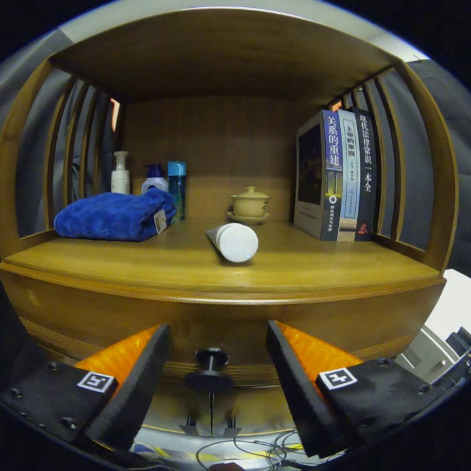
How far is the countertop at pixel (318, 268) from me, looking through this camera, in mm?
Somewhere near 189mm.
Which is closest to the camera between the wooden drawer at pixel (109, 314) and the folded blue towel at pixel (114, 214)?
Going with the wooden drawer.
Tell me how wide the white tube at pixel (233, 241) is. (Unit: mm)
Around 41mm across.
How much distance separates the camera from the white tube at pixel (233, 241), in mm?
Close to 197mm.
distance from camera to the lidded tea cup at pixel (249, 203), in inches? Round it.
That's 16in.
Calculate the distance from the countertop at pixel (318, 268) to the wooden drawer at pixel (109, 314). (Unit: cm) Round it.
Straight line: 19cm.
